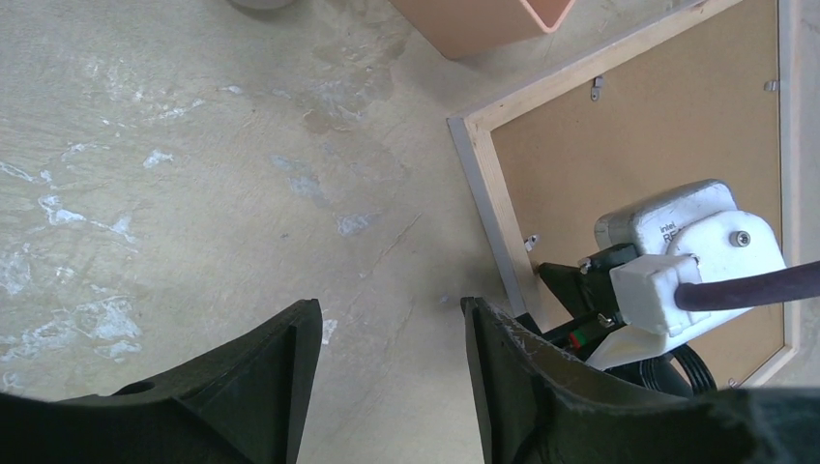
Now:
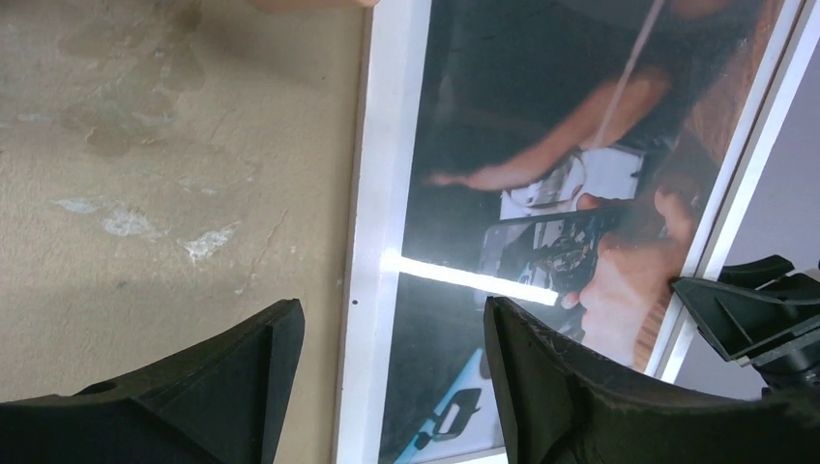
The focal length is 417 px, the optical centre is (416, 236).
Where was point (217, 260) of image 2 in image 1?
[355, 241]
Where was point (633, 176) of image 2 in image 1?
hidden
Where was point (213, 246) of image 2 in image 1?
[356, 227]
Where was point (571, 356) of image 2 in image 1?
on the gripper
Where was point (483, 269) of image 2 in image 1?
hidden
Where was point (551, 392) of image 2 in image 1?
on the gripper
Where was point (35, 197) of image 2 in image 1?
[258, 148]
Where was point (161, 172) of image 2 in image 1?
[341, 155]
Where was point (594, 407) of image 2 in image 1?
on the gripper
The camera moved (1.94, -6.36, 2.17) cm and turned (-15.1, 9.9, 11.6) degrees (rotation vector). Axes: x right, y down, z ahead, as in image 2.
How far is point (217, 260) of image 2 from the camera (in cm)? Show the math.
Match in image 1: (355, 241)
Lens distortion: small
Corrected for the turn = (355, 241) rotated by (15.1, -9.9, -11.6) degrees = (267, 148)
Shift in y = 148 - 260 = -112 px
Pixels from centre = 148 - 236 = -88 px
Depth = (focal length × move down - pixels from centre × move ahead) / shift = (417 × (-6.36) - (-88) × 2.17) / (-112) = (-2652.12 - (-190.96)) / (-112) = -2461.16 / (-112) = 22.0 cm
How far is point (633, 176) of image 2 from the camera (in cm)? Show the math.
Match in image 1: hidden, so can't triangulate
Estimated depth ≈ 32.1 cm
